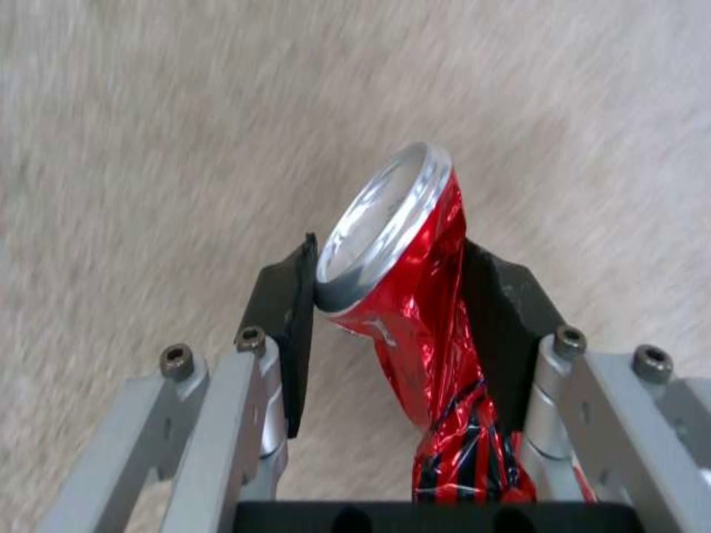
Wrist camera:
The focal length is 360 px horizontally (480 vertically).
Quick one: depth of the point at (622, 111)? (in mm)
322 millimeters
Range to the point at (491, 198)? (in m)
0.247 meters
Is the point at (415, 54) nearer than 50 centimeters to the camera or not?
yes
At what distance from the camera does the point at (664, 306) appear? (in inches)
12.1 inches
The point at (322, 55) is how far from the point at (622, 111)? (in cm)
28.4 centimeters
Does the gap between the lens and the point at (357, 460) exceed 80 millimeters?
yes
